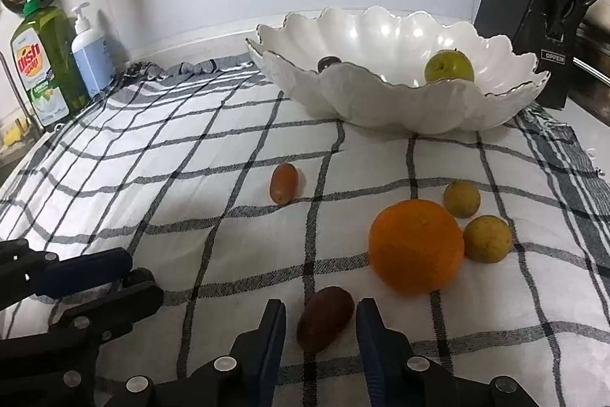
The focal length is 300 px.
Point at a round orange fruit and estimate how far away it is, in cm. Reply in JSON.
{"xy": [414, 239], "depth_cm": 12.3}
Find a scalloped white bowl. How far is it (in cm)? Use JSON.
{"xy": [379, 87], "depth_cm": 16.1}
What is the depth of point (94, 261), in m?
0.121
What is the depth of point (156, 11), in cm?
33.5
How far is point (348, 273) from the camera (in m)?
0.149
